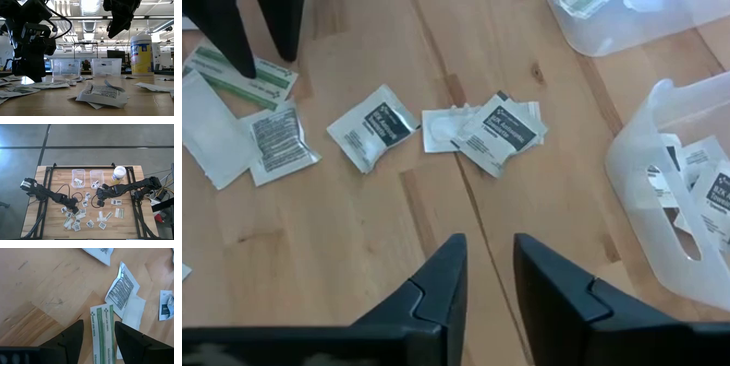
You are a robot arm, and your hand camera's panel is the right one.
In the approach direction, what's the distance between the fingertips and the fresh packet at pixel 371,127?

~17.1 cm

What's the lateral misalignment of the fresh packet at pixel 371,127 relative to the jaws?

8.1 cm to the left

